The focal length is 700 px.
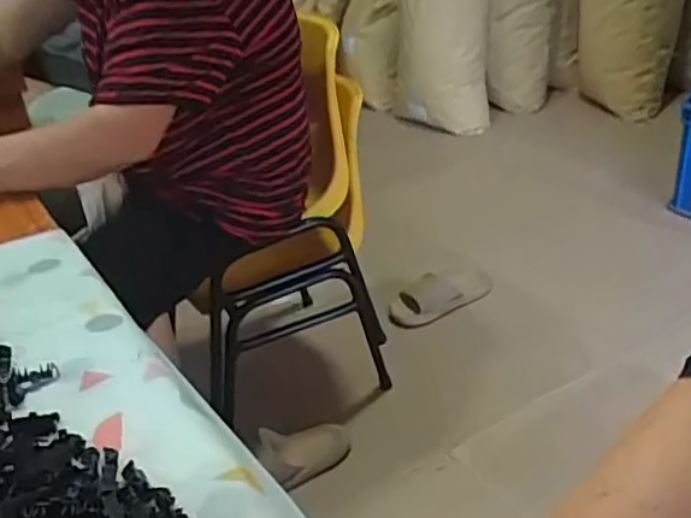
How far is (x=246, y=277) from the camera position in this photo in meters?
1.13

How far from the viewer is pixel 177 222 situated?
3.369 ft

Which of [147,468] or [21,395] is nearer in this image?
[147,468]

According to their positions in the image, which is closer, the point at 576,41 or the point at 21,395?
the point at 21,395

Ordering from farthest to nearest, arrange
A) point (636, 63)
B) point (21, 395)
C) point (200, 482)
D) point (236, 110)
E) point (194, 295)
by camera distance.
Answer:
point (636, 63)
point (194, 295)
point (236, 110)
point (21, 395)
point (200, 482)

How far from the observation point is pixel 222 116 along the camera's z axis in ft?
3.30

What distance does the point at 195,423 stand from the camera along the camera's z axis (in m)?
0.51

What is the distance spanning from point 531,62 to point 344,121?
4.106ft

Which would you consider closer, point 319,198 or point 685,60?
point 319,198

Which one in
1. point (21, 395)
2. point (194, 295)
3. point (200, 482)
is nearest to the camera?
point (200, 482)

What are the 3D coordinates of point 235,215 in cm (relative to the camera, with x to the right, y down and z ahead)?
(-16.7, -6.7, 105.7)

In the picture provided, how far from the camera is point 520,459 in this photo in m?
1.29

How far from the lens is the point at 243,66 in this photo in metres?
0.99

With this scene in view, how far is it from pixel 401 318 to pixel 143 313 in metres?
0.58

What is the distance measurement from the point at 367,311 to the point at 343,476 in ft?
0.97

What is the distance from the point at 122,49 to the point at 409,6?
1.27 metres

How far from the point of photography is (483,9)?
6.437ft

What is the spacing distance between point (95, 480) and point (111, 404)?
0.285ft

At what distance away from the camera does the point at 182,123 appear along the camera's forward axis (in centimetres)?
95.2

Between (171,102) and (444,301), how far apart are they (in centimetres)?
83.8

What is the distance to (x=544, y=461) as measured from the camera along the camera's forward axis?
4.287 ft

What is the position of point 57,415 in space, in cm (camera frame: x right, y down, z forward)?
(-21.2, 11.5, 51.2)

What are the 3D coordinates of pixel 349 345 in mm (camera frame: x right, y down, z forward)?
(8, 164, 1329)
